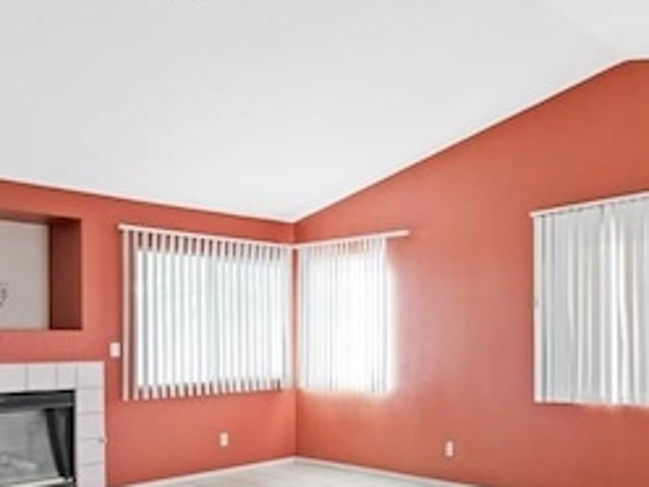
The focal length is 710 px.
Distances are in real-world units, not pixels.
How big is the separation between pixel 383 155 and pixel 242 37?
84.4 inches

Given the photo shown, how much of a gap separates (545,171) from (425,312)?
5.41 ft

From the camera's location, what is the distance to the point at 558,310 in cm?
509

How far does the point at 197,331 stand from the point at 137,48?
302cm

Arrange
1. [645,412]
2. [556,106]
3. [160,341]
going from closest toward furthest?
[645,412]
[556,106]
[160,341]

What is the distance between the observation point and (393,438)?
6353 millimetres

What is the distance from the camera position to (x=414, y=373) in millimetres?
6218

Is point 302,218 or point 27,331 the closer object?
point 27,331

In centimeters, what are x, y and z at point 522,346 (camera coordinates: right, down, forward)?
(159, 82, 539)

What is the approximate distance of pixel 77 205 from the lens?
20.5 feet

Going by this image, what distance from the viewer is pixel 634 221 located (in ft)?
15.4

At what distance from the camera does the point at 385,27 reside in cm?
438

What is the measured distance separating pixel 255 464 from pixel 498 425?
2726 mm

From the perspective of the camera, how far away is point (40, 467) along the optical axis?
5.90 meters

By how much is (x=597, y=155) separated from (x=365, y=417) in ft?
10.7

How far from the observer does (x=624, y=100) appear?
493 centimetres

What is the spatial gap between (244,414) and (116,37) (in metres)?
3.93

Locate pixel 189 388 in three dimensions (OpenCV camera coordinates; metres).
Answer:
(-1.16, 1.35, 6.64)

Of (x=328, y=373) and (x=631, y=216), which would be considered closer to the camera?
(x=631, y=216)

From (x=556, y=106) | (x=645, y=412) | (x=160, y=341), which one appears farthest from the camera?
(x=160, y=341)

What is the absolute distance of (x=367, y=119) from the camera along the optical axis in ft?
18.3

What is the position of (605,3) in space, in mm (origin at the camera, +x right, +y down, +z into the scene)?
(1622, -1357, 3994)

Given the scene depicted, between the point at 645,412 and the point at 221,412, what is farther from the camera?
the point at 221,412
